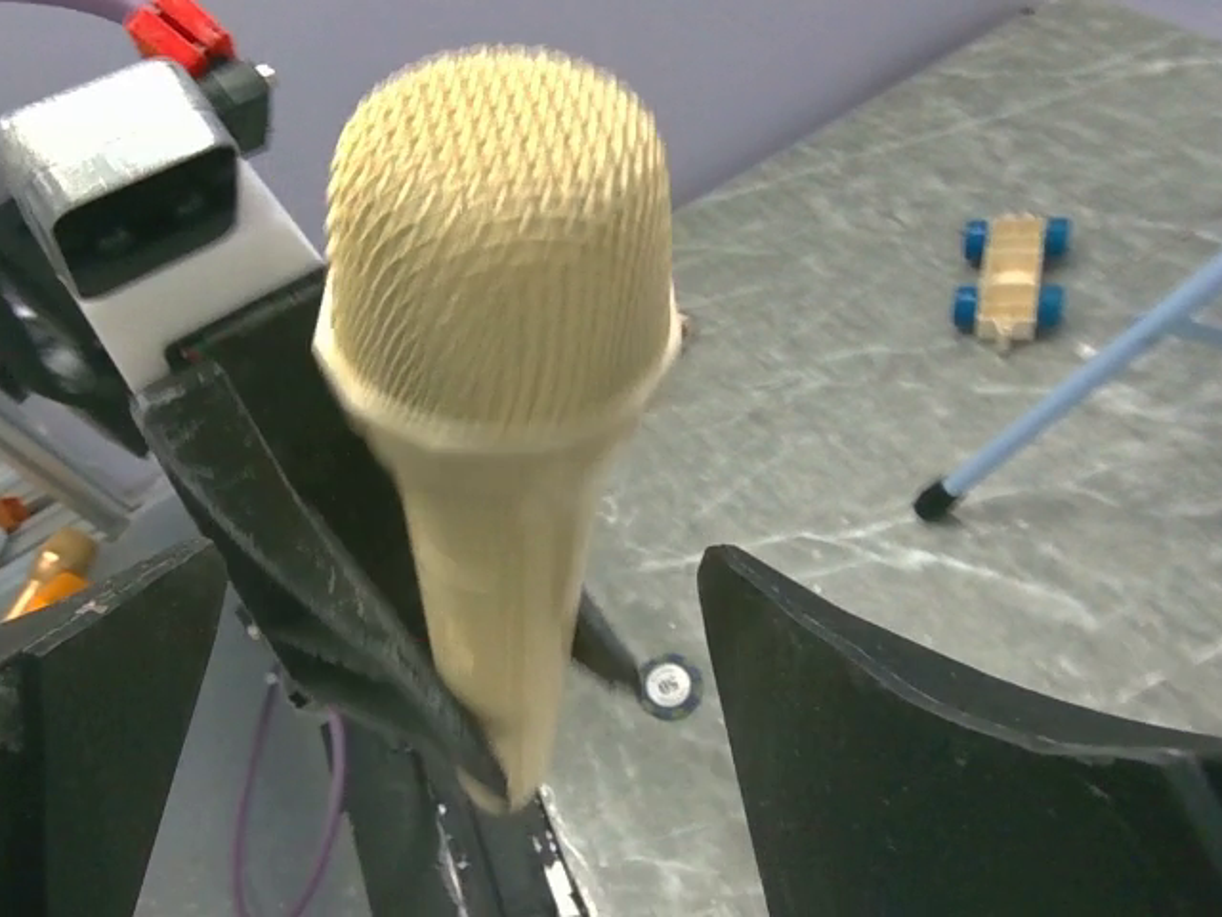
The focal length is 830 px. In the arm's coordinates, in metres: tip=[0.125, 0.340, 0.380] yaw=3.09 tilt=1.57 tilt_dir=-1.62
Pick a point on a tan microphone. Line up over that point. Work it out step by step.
Tan microphone: at (499, 329)
Spot straight below the gripper: (456, 558)
Gap right in the picture ~ 0.030 m
Gap up in the picture ~ -0.007 m, after correcting for the viewing angle (in raw pixels, the point is above the landing spot)
Picture right, in the arm's axes = (cos(yaw), sin(yaw)) = (cos(3.09), sin(3.09)) = (-0.999, 0.052)
Picture up, in the arm's axes = (-sin(yaw), cos(yaw)) = (-0.052, -0.999)
Move = gap right * picture right + gap up * picture up = 0.030 * (-0.999, 0.052) + (-0.007) * (-0.052, -0.999) = (-0.030, 0.009) m
Goal = tip + move = (0.125, 0.340) + (-0.030, 0.009) = (0.095, 0.349) m
Distance to move = sqrt((-0.030)**2 + 0.009**2) = 0.031 m
Lined up before moving (within 0.02 m)? 0.031 >= 0.02, so no
